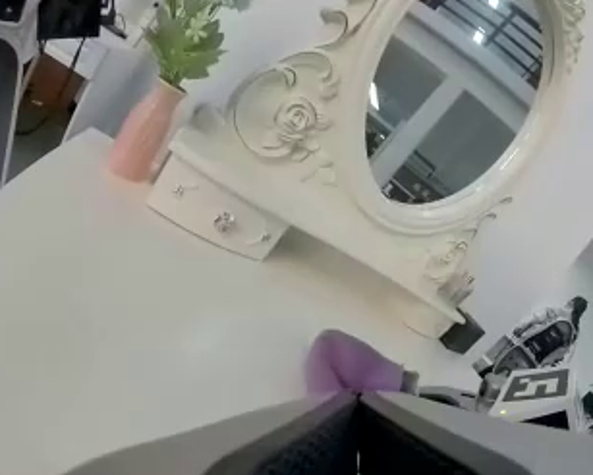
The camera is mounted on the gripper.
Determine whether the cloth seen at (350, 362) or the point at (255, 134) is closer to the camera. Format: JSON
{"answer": "cloth seen at (350, 362)"}
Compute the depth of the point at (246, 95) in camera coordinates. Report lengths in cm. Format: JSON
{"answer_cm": 39.9}
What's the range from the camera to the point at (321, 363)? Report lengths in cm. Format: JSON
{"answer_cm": 28.2}
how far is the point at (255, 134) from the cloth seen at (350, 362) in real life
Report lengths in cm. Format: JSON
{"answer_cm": 34.4}
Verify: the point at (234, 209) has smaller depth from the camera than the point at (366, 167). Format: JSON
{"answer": true}
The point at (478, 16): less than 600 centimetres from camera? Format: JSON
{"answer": true}
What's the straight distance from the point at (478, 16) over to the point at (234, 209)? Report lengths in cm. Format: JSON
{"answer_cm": 398.8}
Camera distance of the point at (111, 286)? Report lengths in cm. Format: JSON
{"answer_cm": 22.5}
